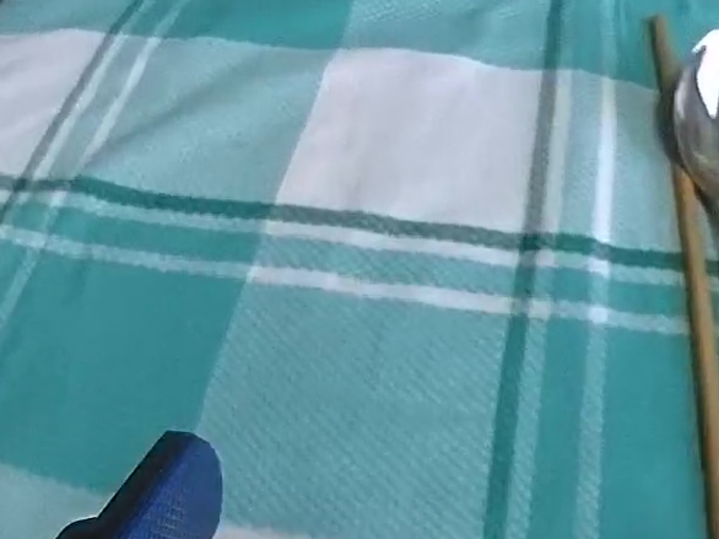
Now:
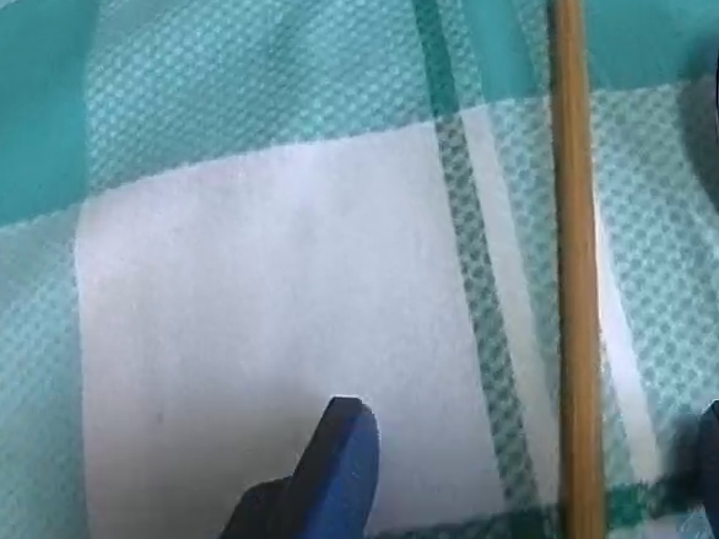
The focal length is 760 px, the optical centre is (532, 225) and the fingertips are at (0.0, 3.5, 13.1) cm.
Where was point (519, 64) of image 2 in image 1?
[595, 60]
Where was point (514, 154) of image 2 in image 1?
[579, 94]
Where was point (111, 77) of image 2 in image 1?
[370, 0]
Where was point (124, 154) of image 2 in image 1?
[368, 35]
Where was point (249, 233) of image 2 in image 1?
[428, 87]
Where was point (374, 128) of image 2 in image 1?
[511, 66]
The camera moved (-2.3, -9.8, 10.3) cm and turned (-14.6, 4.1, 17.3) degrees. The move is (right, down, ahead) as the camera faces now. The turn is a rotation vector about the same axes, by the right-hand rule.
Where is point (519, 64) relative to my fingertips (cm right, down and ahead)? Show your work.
Match in image 1: (595, 60)
Lens distortion: small
Without the rotation = (595, 60) rotated by (14.6, -4.1, -17.3) degrees = (457, -161)
Parallax in y = -161 - 64 = -225 px
Pixels from centre = -161 - 225 = -386 px
Depth = (focal length * move down - pixels from centre * move ahead) / parallax = (760 * (-9.8) - (-386) * 10.3) / (-225) = (-7448 - (-3975.8)) / (-225) = -3472.2 / (-225) = 15.4 cm
Right of the camera = (x - centre x) * depth / focal length = (519 - 532) * 15.4 / 760 = -0.3 cm
Down from the camera = (y - centre y) * depth / focal length = (64 - 225) * 15.4 / 760 = -3.3 cm
Offset = (right, down, depth) - fingertips = (-0.3, -3.3, 15.4) - (0.0, 3.5, 13.1) = (-0.3, -6.8, 2.3) cm
Between the fingers? no
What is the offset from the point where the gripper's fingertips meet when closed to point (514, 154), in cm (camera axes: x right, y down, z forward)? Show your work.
Match in image 1: (579, 94)
Lens distortion: small
Without the rotation = (579, 94) rotated by (14.6, -4.1, -17.3) degrees = (451, -117)
Parallax in y = -117 - 154 = -271 px
Pixels from centre = -117 - 225 = -342 px
Depth = (focal length * move down - pixels from centre * move ahead) / parallax = (760 * (-9.8) - (-342) * 10.3) / (-271) = (-7448 - (-3522.6)) / (-271) = -3925.4 / (-271) = 14.5 cm
Right of the camera = (x - centre x) * depth / focal length = (514 - 532) * 14.5 / 760 = -0.3 cm
Down from the camera = (y - centre y) * depth / focal length = (154 - 225) * 14.5 / 760 = -1.4 cm
Offset = (right, down, depth) - fingertips = (-0.3, -1.4, 14.5) - (0.0, 3.5, 13.1) = (-0.3, -4.9, 1.4) cm
Between the fingers? no
